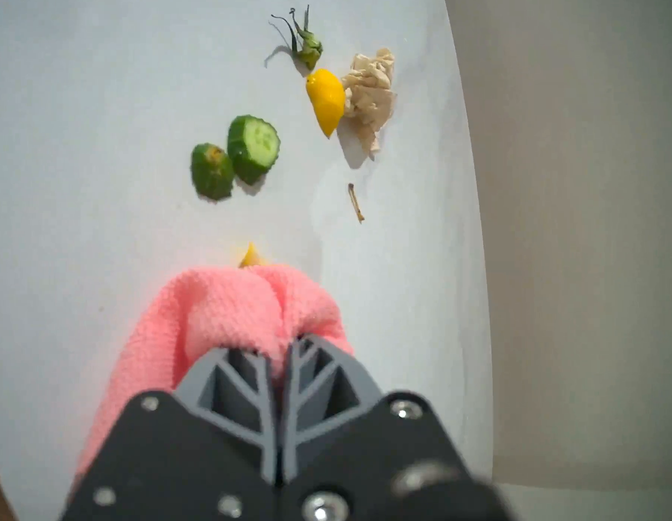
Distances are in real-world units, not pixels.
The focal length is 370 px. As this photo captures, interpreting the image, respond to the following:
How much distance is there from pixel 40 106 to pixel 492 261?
1.016 m

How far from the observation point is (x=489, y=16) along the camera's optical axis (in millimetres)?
784

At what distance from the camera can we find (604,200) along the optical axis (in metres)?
0.808

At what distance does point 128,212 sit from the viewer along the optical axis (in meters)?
0.102

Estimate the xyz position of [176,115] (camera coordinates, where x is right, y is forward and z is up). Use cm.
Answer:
(-5.6, 11.7, 5.1)

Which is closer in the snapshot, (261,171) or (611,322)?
(261,171)

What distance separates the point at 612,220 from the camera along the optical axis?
0.813 meters

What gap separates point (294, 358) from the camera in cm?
9.5

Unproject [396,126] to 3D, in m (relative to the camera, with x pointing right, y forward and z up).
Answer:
(0.059, 0.335, 0.123)

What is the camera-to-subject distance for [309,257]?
0.632 ft

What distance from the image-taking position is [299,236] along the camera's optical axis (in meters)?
0.184

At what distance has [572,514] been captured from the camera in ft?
3.209

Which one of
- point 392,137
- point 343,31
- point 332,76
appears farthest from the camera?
point 392,137

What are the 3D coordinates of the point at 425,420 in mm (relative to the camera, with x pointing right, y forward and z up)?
(18, 71, -31)

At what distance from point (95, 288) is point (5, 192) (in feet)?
0.114

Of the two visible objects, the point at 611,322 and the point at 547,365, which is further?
the point at 547,365

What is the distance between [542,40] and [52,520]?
1038 millimetres

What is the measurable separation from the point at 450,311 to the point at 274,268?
0.417 m

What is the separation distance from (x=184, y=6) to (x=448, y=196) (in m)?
0.457

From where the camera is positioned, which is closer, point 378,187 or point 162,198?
point 162,198

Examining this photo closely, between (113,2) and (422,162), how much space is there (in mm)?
356

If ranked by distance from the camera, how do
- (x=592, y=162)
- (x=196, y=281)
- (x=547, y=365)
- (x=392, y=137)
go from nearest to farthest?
(x=196, y=281) → (x=392, y=137) → (x=592, y=162) → (x=547, y=365)

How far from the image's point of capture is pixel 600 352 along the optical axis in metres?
0.911
